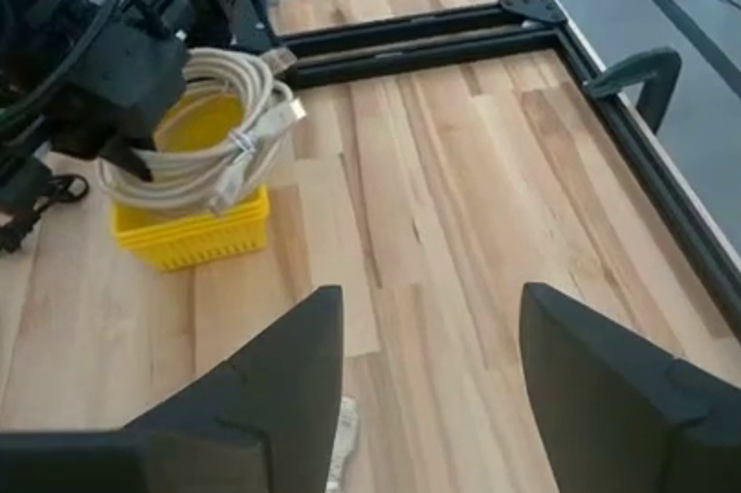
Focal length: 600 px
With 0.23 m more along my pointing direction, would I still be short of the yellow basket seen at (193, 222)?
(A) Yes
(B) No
A
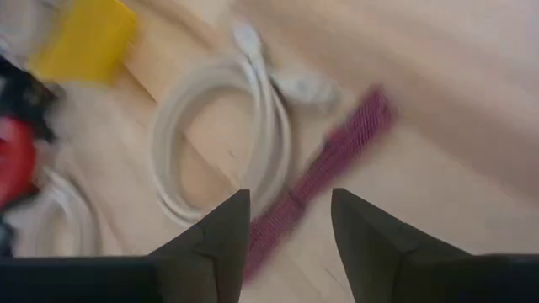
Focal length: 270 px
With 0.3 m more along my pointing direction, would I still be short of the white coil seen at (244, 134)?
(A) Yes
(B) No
B
